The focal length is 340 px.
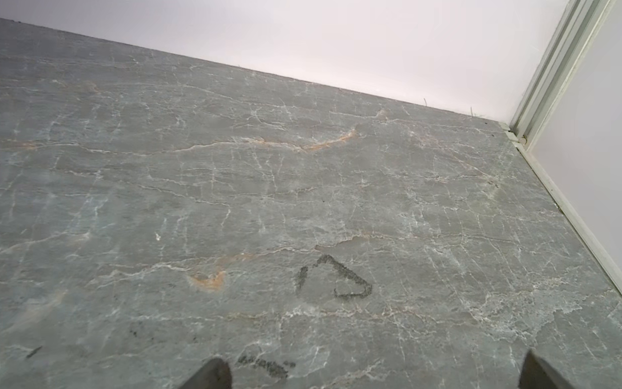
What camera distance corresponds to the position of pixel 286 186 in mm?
290

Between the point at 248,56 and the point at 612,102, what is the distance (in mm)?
462

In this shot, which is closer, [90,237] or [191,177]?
[90,237]

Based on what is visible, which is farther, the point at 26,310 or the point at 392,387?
the point at 26,310

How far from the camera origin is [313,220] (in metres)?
0.26

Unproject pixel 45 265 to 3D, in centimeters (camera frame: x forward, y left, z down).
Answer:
(21.8, 14.2, 3.6)

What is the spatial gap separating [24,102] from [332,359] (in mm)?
328

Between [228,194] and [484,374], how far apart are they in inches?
8.26

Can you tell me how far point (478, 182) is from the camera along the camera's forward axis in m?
0.33

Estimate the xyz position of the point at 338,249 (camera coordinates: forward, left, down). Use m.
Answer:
(0.244, -0.022, 0.037)

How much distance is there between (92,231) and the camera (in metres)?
0.24

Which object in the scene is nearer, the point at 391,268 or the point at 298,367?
the point at 298,367

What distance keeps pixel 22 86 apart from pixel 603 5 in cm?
62.3

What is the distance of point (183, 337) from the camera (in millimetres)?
192

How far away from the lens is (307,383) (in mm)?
178

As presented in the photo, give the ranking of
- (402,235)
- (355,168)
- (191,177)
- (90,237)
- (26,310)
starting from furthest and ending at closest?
(355,168)
(191,177)
(402,235)
(90,237)
(26,310)

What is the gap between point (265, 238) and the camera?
245mm

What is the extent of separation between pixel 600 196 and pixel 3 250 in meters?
0.53

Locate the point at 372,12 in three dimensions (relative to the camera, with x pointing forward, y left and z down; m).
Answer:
(0.425, -0.081, -0.221)

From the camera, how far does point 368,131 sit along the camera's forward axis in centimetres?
37.5

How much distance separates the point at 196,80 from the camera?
406 millimetres

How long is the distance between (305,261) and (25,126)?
0.808ft

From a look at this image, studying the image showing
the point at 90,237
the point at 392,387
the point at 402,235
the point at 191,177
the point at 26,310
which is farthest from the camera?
the point at 191,177
